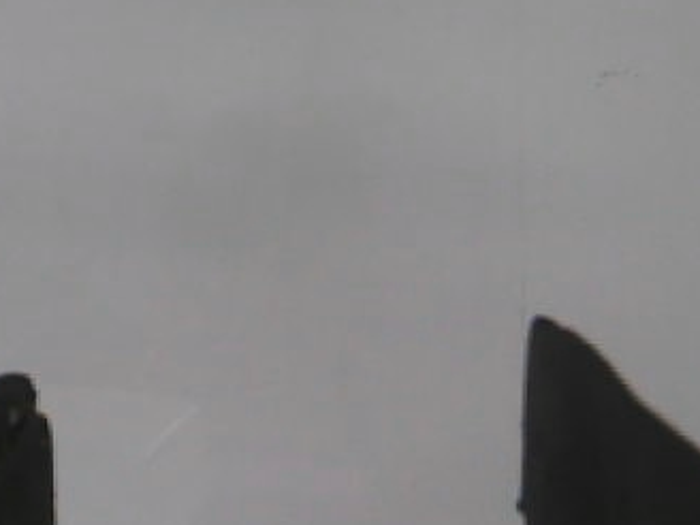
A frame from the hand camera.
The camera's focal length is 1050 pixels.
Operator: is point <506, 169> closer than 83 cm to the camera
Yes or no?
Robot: yes
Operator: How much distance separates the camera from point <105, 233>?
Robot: about 38.2 cm
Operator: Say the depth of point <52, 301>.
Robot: about 39.1 cm
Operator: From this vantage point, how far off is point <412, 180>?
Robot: about 37.6 cm
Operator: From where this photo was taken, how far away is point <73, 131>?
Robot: about 36.9 cm
